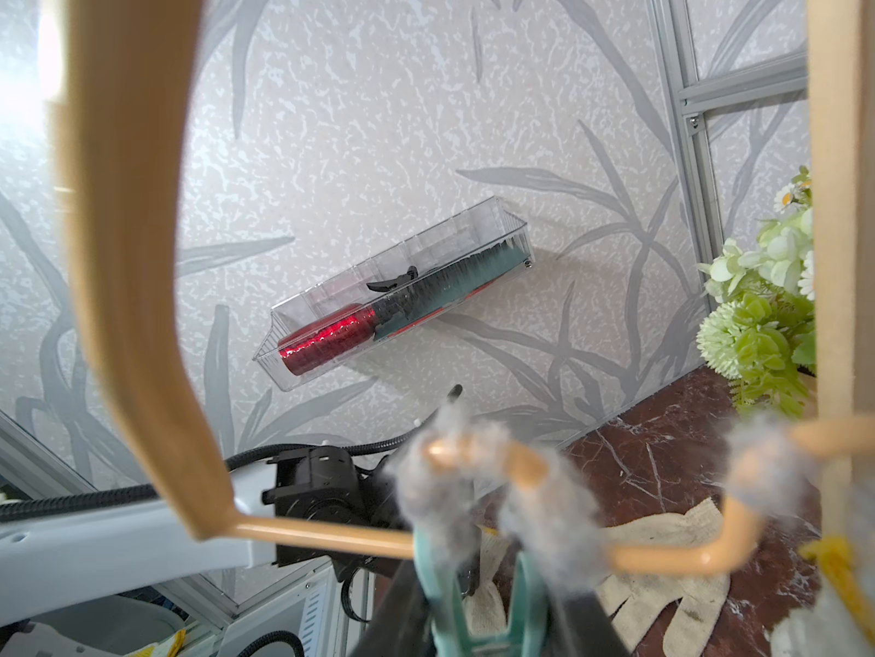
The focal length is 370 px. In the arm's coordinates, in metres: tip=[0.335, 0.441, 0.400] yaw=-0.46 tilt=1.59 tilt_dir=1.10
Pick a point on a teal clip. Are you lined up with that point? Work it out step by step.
Teal clip: pixel (525, 612)
Where the gripper would land, going straight down: (488, 541)
Error right in the picture: about 0.010 m
Error up in the picture: about -0.021 m
Picture right, in the arm's axes = (cos(yaw), sin(yaw)) = (cos(-0.46), sin(-0.46)) = (0.896, -0.444)
Picture up, in the arm's axes = (-sin(yaw), cos(yaw)) = (0.444, 0.896)
Move = error right * picture right + error up * picture up = 0.010 * (0.896, -0.444) + (-0.021) * (0.444, 0.896) = (0.000, -0.023) m
Goal = tip + move = (0.335, 0.441) + (0.000, -0.023) = (0.335, 0.418) m
Distance to move = sqrt(0.000^2 + (-0.023)^2) = 0.023 m
Lined up (within 0.02 m)? 0.023 >= 0.02, so no
